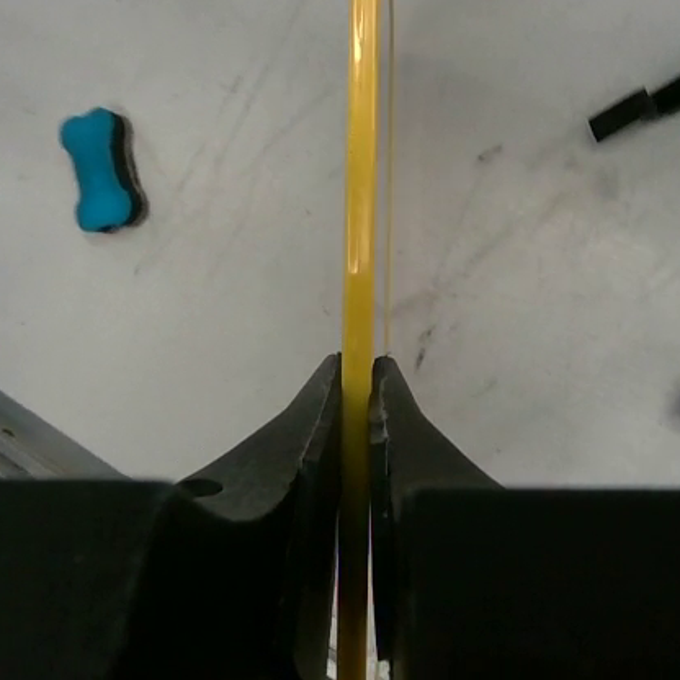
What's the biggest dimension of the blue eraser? Around 7.2 centimeters
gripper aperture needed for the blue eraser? Around 3.3 centimeters
